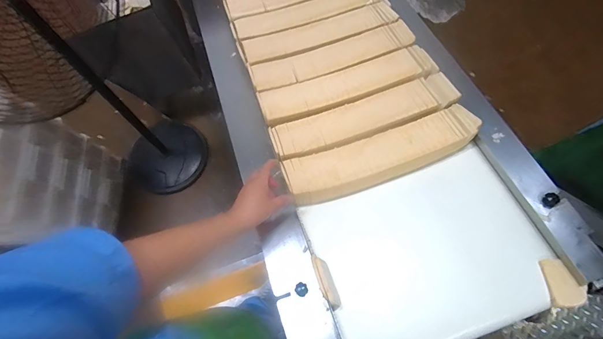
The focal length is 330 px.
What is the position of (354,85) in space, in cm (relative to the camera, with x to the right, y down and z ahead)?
(11.4, -18.1, 70.0)

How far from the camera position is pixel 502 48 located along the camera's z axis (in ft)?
6.86

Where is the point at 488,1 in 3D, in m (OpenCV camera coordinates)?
(1.207, -1.088, 2.116)

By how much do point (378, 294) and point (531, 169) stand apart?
385mm

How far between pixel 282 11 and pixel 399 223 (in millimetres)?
594

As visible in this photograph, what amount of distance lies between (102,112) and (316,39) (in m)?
1.44

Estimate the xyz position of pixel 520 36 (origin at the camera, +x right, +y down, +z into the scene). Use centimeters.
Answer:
(135.4, -82.2, 202.2)

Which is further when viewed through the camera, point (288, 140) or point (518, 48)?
point (518, 48)

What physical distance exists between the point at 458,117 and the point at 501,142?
0.11 metres

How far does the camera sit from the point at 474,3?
2166mm

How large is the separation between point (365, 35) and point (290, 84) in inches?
8.98

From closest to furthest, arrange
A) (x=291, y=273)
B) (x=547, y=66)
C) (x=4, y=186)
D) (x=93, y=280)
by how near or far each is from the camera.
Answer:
(x=93, y=280)
(x=291, y=273)
(x=4, y=186)
(x=547, y=66)

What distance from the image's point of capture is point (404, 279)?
2.008ft

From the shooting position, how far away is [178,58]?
151.4cm

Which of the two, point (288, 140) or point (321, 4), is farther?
point (321, 4)

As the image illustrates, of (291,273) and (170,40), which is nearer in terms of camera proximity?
(291,273)

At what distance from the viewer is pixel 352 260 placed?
635mm

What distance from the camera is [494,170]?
0.65 metres

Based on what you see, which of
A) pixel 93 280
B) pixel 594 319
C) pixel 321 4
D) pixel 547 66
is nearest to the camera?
pixel 93 280

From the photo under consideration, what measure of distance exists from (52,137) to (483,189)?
1.31m

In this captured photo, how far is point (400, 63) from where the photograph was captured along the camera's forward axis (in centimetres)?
72.0

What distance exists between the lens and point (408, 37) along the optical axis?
0.76 m

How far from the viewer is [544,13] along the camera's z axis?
193.7cm
